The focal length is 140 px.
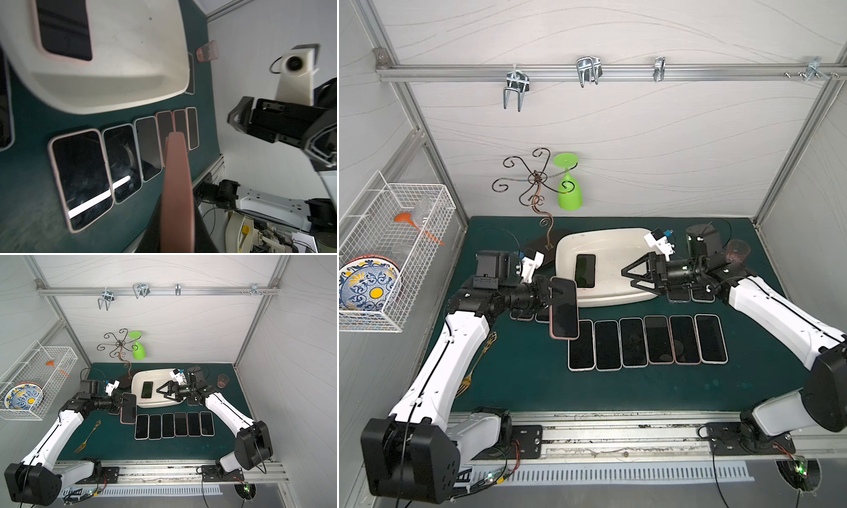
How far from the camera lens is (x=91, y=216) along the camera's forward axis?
26.8cm

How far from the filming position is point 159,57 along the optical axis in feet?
1.375

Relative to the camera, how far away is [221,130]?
2.630ft

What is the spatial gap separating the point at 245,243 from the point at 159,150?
1.017m

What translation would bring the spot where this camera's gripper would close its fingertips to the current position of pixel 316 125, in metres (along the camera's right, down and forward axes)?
(0.184, -0.049, 0.073)

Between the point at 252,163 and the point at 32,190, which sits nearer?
the point at 32,190

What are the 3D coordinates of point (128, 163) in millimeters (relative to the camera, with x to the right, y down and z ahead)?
(-88, 77, 326)

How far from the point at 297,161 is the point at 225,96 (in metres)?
0.432

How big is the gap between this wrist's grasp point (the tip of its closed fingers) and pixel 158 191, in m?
0.333

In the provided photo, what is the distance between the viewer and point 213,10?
697 millimetres

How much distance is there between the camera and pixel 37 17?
21.0 centimetres

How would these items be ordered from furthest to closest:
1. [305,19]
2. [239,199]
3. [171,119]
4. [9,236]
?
[305,19] → [239,199] → [171,119] → [9,236]

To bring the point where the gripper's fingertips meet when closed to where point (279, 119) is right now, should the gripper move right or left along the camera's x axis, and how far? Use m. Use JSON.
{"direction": "right", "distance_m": 0.178}

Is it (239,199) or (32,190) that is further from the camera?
(239,199)

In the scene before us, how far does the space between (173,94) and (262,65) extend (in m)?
0.564

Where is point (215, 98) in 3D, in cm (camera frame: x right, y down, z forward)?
(26.9, -15.3, 79.3)

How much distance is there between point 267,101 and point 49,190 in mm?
377

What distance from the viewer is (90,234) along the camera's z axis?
0.269 m

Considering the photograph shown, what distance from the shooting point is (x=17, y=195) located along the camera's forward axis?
20.2 cm

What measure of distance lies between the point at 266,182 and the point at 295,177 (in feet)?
0.411

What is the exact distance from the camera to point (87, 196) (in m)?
0.262

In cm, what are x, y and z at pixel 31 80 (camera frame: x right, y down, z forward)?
(-14.2, -4.5, 15.5)

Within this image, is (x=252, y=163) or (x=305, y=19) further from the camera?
(x=252, y=163)

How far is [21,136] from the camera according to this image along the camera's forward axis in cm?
20.4

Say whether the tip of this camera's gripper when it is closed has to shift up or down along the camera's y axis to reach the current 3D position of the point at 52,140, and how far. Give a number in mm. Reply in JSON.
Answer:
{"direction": "up", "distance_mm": 29}

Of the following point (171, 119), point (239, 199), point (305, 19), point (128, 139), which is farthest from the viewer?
point (305, 19)
